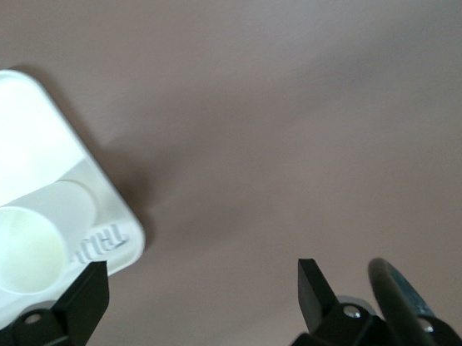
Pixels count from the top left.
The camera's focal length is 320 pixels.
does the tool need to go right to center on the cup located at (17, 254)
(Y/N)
N
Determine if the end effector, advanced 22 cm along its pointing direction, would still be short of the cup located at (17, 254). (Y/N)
N
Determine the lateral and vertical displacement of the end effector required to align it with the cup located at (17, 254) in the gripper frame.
left 15.6 cm / down 3.8 cm
